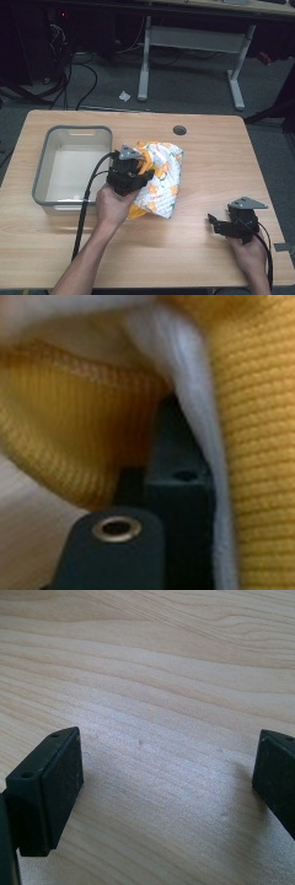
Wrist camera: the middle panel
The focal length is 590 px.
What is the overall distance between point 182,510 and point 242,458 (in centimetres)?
1.0

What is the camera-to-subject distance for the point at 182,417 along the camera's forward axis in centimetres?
9.3

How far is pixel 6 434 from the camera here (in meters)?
0.10

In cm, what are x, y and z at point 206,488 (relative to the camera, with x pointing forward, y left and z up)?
(7.7, -0.8, -0.6)

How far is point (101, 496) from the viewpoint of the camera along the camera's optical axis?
0.352 ft

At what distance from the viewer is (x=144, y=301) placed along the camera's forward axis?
0.08m

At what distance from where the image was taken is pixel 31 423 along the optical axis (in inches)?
3.98

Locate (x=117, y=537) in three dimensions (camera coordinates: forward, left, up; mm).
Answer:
(72, 3, -11)

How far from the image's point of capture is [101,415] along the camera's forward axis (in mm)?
105

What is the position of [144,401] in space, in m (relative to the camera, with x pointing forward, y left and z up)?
(0.105, 0.000, 0.007)

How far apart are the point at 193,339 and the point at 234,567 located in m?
0.03

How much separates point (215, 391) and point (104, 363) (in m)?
0.03

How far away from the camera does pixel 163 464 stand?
8.1cm

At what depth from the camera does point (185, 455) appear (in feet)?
0.27

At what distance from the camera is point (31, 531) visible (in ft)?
0.74

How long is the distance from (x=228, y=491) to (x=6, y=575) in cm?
15.6

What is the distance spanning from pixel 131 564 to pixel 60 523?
0.540ft
